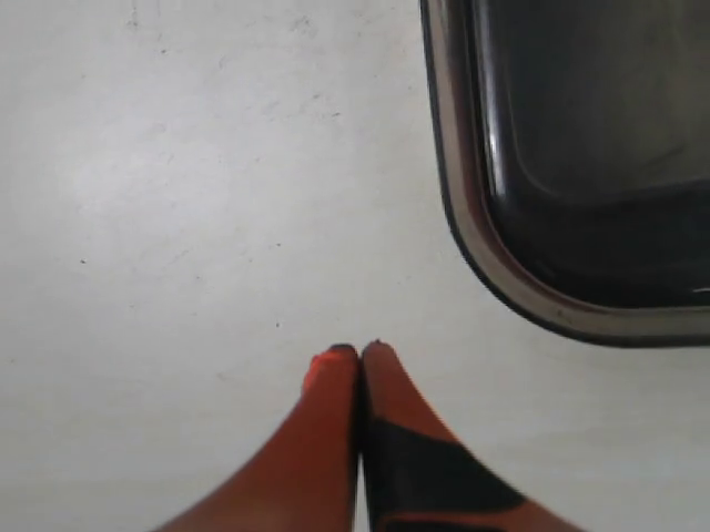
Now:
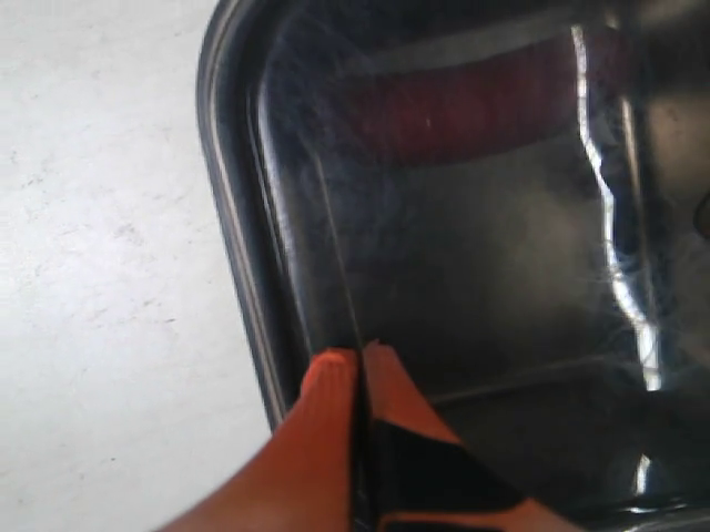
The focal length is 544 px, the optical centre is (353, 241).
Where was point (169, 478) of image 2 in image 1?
[325, 267]
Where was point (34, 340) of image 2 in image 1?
[216, 130]
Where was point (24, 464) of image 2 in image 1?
[202, 247]
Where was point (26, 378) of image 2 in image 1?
[207, 166]
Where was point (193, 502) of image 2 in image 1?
[346, 291]
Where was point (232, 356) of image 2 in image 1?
[390, 152]
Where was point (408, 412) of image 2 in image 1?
on the gripper
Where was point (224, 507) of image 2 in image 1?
on the gripper
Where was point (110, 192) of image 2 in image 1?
out of view
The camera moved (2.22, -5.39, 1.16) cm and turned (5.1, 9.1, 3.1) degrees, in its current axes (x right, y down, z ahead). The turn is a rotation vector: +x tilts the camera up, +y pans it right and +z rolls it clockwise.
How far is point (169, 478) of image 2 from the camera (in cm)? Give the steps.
Same point in image 1: (325, 267)
Lens distortion: small
With the camera's turn undone = (325, 267) rotated by (-5.1, -9.1, -3.1) degrees = (239, 321)
Disparity in y = 321 - 478 = -157 px
Pixels from centre = 321 - 241 = 80 px
Depth = (focal length * move down - pixels from centre * move ahead) / disparity = (544 * (-5.39) - 80 * 1.16) / (-157) = (-2932.16 - 92.8) / (-157) = -3024.96 / (-157) = 19.3 cm
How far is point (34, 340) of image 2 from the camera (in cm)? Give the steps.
Same point in image 1: (216, 130)
Lens distortion: small
With the camera's turn undone = (216, 130) rotated by (-5.1, -9.1, -3.1) degrees = (117, 185)
Disparity in y = 185 - 340 = -155 px
Pixels from centre = 185 - 241 = -56 px
Depth = (focal length * move down - pixels from centre * move ahead) / disparity = (544 * (-5.39) - (-56) * 1.16) / (-155) = (-2932.16 - (-64.96)) / (-155) = -2867.2 / (-155) = 18.5 cm
